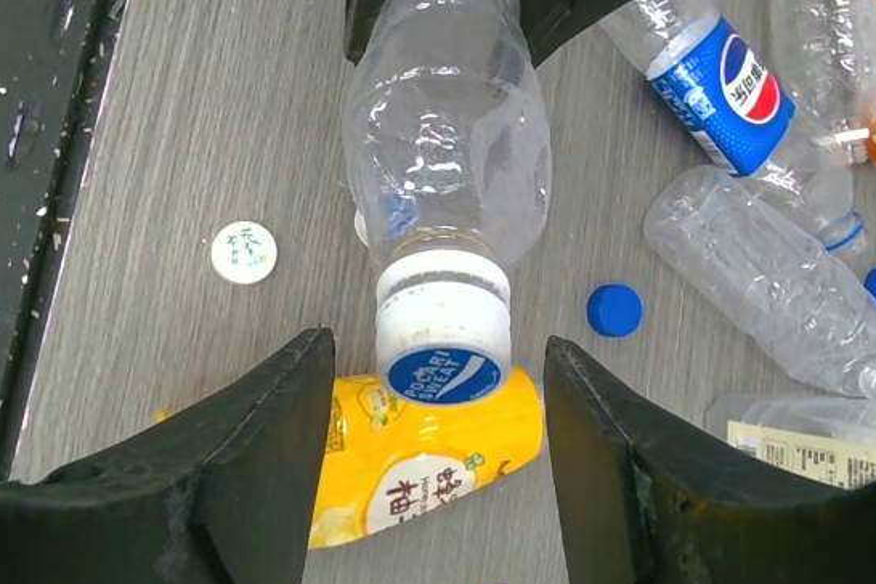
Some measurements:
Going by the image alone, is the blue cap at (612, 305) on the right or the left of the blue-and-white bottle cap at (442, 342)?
Right
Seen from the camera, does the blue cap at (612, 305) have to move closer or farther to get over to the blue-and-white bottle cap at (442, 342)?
Closer
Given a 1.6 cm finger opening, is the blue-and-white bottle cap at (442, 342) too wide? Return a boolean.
True
